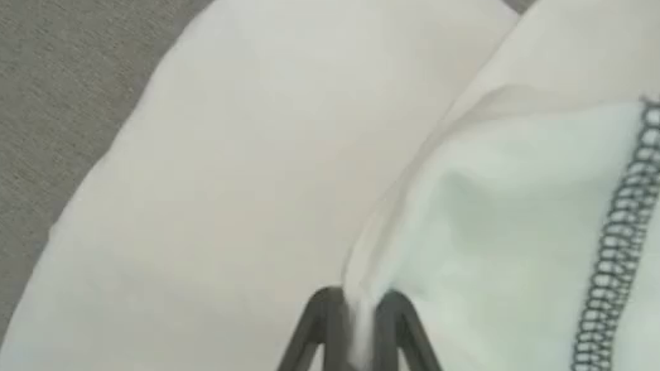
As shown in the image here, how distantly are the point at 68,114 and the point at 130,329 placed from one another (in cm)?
8.5

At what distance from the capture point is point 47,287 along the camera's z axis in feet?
0.670

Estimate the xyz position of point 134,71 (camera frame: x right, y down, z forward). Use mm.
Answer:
(-70, -41, 230)

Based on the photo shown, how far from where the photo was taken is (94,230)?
0.207 meters

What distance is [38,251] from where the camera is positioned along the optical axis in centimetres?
21.7

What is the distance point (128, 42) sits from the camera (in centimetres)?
23.4

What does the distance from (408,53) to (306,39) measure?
0.116ft

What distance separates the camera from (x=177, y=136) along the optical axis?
0.214 metres

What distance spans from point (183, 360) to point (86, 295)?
0.133 feet

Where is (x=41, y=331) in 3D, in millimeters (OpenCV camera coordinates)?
(-95, 48, 200)

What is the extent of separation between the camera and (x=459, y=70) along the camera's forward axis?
0.203 meters

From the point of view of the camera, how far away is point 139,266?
200 millimetres

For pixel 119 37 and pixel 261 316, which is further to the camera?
pixel 119 37

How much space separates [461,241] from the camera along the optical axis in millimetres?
104

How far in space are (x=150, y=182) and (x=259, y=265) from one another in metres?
0.050

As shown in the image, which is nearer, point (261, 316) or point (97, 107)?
point (261, 316)

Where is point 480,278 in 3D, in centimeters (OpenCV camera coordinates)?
(2.6, 1.6, 10.5)

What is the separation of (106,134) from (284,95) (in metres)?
0.067

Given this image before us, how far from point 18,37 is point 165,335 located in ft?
0.439

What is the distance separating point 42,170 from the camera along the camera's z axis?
22.5 cm
